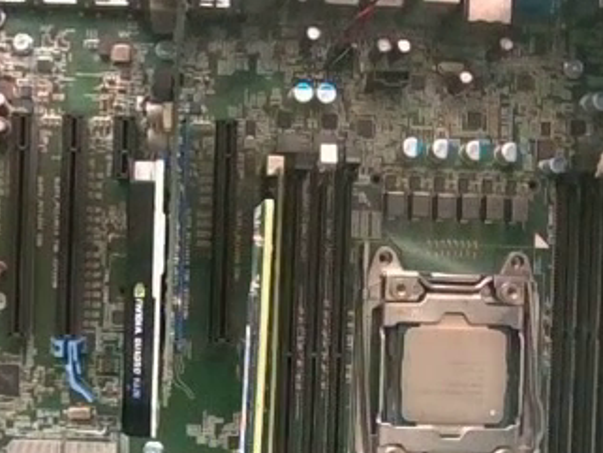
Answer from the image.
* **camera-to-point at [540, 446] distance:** 12.7 inches
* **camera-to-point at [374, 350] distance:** 12.3 inches
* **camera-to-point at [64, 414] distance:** 11.4 inches
